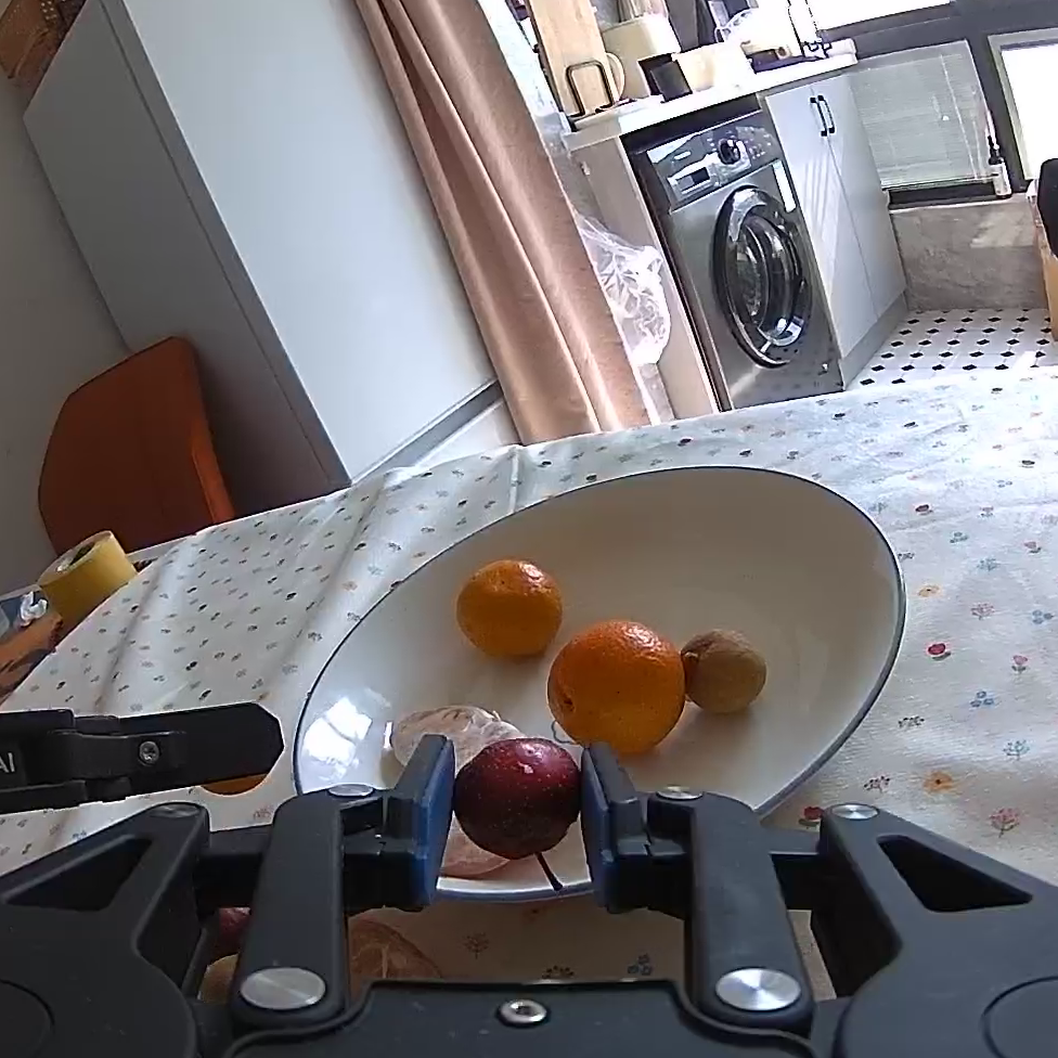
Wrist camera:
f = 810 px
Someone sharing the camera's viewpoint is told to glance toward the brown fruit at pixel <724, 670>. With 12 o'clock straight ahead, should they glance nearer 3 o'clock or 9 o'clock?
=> 3 o'clock
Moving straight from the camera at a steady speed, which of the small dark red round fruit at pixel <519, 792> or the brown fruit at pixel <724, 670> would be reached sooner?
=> the small dark red round fruit
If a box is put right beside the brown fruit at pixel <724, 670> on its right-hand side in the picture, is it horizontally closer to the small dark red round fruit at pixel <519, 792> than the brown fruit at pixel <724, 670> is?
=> no
